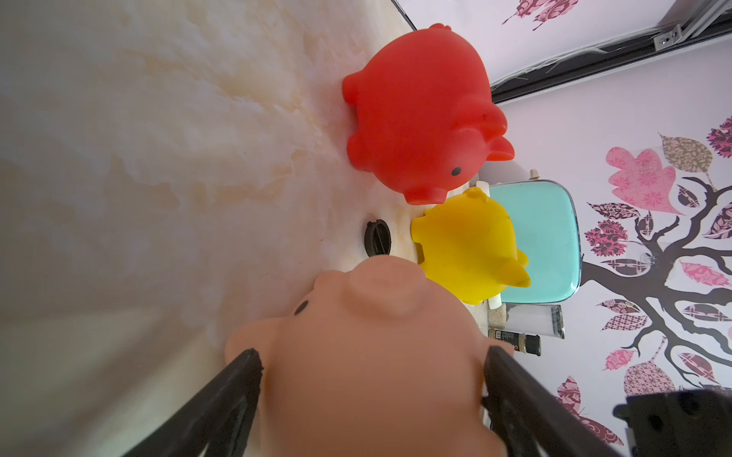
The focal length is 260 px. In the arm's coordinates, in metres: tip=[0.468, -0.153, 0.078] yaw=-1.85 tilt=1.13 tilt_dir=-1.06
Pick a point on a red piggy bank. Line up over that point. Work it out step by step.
Red piggy bank: at (420, 115)
Where the gripper would land: (368, 363)
Error right in the image ≈ 0.053 m
Error up in the image ≈ 0.126 m
Image right, in the arm's axes = (cos(yaw), sin(yaw)) = (cos(-1.85), sin(-1.85)) = (-0.276, -0.961)
Image up, in the arm's axes = (-sin(yaw), cos(yaw)) = (0.961, -0.276)
Move = error right * image right + error up * image up = 0.053 * (-0.276, -0.961) + 0.126 * (0.961, -0.276) = (0.106, -0.086) m
New position = tip + move = (0.468, -0.153) + (0.106, -0.086) = (0.574, -0.239) m
Distance to move = sqrt(0.106^2 + (-0.086)^2) = 0.136 m
Lined up before moving (within 0.02 m)? 0.136 >= 0.02, so no
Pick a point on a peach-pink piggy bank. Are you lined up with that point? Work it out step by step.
Peach-pink piggy bank: at (368, 355)
Where the gripper would land: (368, 363)
Error right in the image ≈ -0.010 m
Error up in the image ≈ 0.005 m
Image right, in the arm's axes = (cos(yaw), sin(yaw)) = (cos(-1.85), sin(-1.85)) = (-0.276, -0.961)
Image up, in the arm's axes = (-sin(yaw), cos(yaw)) = (0.961, -0.276)
Move = error right * image right + error up * image up = -0.010 * (-0.276, -0.961) + 0.005 * (0.961, -0.276) = (0.008, 0.008) m
New position = tip + move = (0.468, -0.153) + (0.008, 0.008) = (0.476, -0.145) m
Distance to move = sqrt(0.008^2 + 0.008^2) = 0.011 m
Lined up (within 0.02 m)? 0.011 < 0.02, so yes
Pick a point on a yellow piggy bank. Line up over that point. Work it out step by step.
Yellow piggy bank: at (467, 245)
Where the gripper would land: (368, 363)
Error right in the image ≈ 0.185 m
Error up in the image ≈ 0.061 m
Image right, in the arm's axes = (cos(yaw), sin(yaw)) = (cos(-1.85), sin(-1.85)) = (-0.276, -0.961)
Image up, in the arm's axes = (-sin(yaw), cos(yaw)) = (0.961, -0.276)
Move = error right * image right + error up * image up = 0.185 * (-0.276, -0.961) + 0.061 * (0.961, -0.276) = (0.008, -0.195) m
New position = tip + move = (0.468, -0.153) + (0.008, -0.195) = (0.476, -0.348) m
Distance to move = sqrt(0.008^2 + (-0.195)^2) = 0.195 m
Lined up before moving (within 0.02 m)? 0.195 >= 0.02, so no
